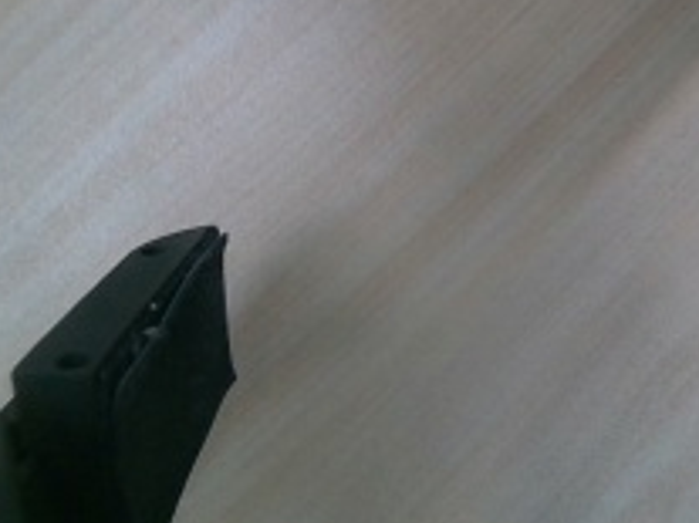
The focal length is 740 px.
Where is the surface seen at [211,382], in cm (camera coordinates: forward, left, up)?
(9.5, 1.7, -1.5)

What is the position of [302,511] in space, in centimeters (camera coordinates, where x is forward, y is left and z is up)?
(14.3, 0.9, -4.8)

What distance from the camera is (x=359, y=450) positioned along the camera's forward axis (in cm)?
14.4

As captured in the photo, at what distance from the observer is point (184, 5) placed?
0.456 ft

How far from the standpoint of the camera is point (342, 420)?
14.4 centimetres

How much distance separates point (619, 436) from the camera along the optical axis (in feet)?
0.494

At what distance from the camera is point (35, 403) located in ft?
0.222

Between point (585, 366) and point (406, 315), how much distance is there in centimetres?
3.9

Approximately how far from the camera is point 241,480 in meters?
0.142

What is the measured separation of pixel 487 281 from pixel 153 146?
70mm

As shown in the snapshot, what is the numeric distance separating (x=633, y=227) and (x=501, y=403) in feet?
0.151

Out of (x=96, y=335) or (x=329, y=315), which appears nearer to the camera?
(x=96, y=335)

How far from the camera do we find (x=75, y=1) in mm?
137

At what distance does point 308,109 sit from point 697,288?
90 mm

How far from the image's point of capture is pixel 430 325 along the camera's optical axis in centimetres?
14.5

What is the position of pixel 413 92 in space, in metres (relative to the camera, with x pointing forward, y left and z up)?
(0.144, -0.013, 0.034)

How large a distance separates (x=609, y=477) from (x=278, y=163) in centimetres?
9.3

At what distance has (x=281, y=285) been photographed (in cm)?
14.2

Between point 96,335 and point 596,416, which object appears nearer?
point 96,335

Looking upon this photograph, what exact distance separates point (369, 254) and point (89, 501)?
0.082 metres

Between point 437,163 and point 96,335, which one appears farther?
point 437,163
